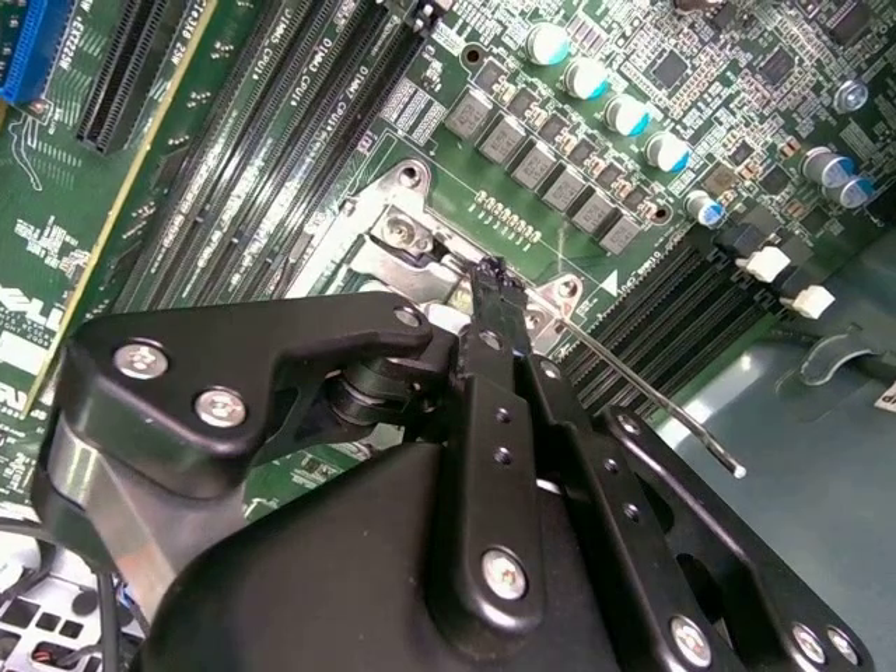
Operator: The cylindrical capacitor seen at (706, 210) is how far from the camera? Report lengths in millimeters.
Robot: 143 mm
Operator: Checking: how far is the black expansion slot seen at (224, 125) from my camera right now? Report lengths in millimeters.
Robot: 135 mm
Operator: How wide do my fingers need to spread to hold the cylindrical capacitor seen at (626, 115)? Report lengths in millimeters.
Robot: 10 mm
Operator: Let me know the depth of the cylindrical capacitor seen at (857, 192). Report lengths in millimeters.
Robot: 142 mm
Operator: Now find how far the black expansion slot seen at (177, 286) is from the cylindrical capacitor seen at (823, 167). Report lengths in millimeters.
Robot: 176 mm
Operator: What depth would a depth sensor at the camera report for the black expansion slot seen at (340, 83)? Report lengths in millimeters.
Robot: 132 mm
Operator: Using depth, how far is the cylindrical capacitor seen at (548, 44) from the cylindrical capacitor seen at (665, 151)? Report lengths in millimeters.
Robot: 39 mm
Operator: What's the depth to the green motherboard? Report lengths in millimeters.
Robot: 124 mm
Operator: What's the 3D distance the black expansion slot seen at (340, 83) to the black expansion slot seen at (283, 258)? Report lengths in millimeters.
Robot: 49 mm
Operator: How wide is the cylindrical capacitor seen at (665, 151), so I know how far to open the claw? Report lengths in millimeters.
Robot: 11 mm
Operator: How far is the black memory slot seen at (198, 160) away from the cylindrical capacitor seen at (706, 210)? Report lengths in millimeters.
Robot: 131 mm
